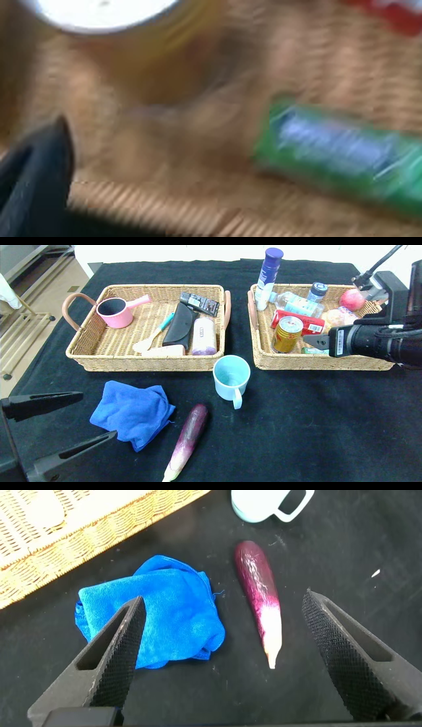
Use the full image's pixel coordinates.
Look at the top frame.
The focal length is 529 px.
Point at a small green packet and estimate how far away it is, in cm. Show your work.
Location: (349, 154)
Edges: (345, 196), (367, 123)
Size in the image = √((367 − 345)² + (196 − 123)²) = 76 px
Actual size ≈ 3.1 cm
Depth = focal length × actual size / size in the image = 529 × 3.1 / 76 = 21.6 cm
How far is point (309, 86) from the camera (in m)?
0.24
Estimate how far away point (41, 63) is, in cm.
24.3
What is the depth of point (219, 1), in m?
0.17
